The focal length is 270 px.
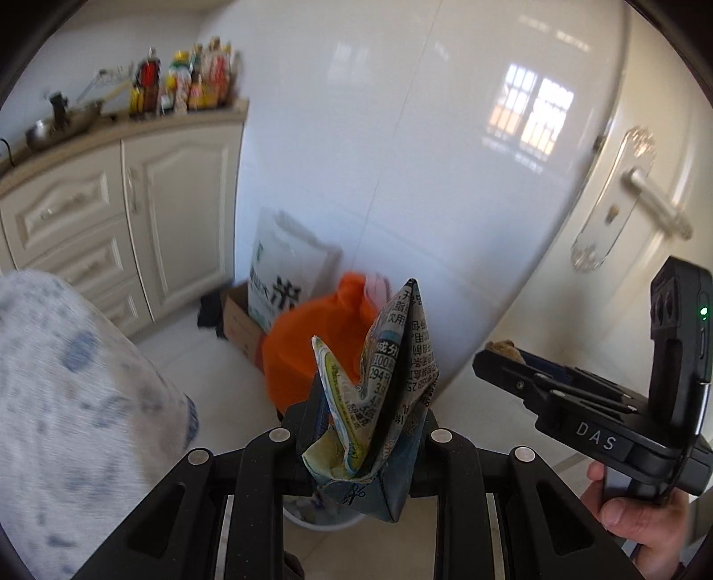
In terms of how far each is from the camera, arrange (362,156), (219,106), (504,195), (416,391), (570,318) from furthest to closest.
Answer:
(219,106) → (362,156) → (504,195) → (570,318) → (416,391)

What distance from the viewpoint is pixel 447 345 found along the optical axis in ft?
2.193

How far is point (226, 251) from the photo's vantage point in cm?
99.8

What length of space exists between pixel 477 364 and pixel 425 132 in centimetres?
49.8

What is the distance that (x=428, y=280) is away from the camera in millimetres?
620

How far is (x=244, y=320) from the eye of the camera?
85.4cm

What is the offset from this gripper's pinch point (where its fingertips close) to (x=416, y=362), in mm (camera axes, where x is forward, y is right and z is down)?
(-51, 17, -20)

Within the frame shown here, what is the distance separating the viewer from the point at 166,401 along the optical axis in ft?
0.762

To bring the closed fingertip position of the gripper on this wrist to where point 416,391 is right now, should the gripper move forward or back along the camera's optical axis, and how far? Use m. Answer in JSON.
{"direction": "back", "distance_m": 0.053}

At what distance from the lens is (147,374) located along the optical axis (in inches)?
7.85

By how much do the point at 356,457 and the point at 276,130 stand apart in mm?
837

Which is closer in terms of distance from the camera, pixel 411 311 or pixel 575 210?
pixel 411 311

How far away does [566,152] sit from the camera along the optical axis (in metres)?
0.324

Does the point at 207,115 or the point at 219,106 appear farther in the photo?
the point at 219,106

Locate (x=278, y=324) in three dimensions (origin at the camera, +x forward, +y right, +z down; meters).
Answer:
(0.622, -0.184, 0.028)

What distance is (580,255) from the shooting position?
0.296 m

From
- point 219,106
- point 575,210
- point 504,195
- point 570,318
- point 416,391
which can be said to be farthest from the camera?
point 219,106

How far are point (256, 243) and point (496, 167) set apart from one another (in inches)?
25.25

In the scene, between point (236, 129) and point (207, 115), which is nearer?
point (207, 115)

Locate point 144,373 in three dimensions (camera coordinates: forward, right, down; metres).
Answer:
(0.191, -0.192, 0.055)

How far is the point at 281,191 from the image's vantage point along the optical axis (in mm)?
744

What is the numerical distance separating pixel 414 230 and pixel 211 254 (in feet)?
2.539

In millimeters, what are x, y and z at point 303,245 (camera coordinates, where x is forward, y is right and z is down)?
(657, -134, -163)

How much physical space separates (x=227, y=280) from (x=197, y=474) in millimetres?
1177

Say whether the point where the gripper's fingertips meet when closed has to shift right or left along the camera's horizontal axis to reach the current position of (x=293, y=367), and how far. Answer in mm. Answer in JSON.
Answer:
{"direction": "left", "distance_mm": 134}

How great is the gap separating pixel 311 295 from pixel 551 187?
2.031 ft

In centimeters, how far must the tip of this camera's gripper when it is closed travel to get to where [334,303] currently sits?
50.1
